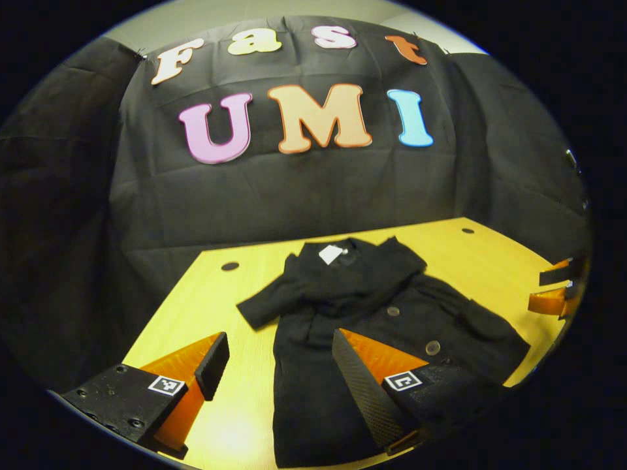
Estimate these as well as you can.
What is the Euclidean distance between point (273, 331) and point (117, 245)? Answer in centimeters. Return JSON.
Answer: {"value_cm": 77.8}
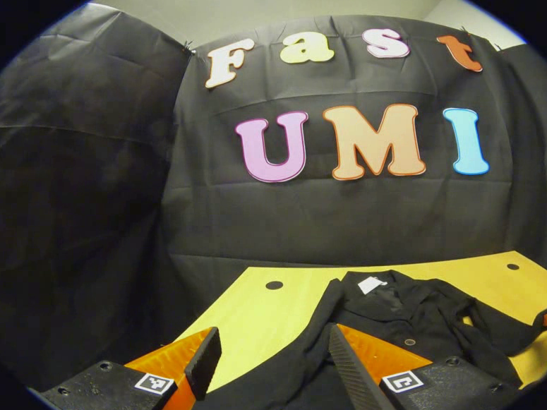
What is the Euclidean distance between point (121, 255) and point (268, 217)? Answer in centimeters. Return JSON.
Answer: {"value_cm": 56.1}
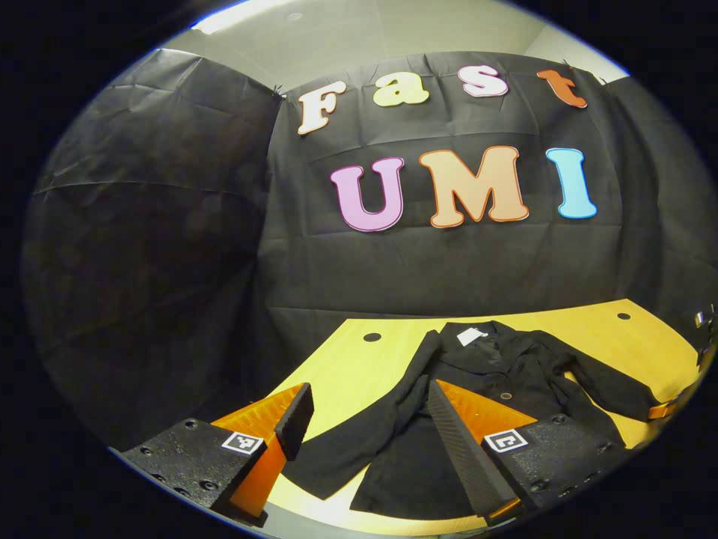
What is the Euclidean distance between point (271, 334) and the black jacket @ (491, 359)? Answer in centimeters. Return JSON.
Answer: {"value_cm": 87.0}
